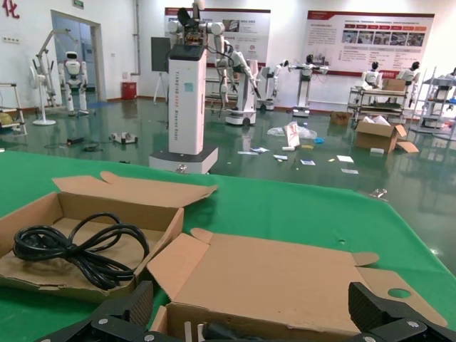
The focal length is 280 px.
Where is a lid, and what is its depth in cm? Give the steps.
Position in the image: (133, 190)
Edge pixels: (53, 179), (202, 197)
Span in the image = sqrt((202 - 53)^2 + (197 - 179)^2) = 150 px
True span ≈ 30.8 cm
Distance from the camera = focal length * true span / span in the image = 280 * 30.8 / 150 = 57.5 cm
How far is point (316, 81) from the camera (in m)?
6.230
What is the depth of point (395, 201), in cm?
259.7
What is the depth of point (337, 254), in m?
0.467
